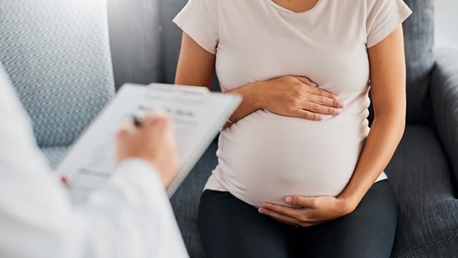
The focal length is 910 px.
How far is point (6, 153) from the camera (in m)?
1.11
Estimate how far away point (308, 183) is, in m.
1.69
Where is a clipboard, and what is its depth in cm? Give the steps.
Pixel: (137, 101)
Edge pixels: (55, 169), (239, 96)
Size in the image = √((239 - 55)² + (169 - 96)²) = 198 px
Actual size ≈ 29.0 cm
Depth = focal length · actual size / size in the image = 910 · 29.0 / 198 = 133.3 cm
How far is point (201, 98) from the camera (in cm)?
133.9
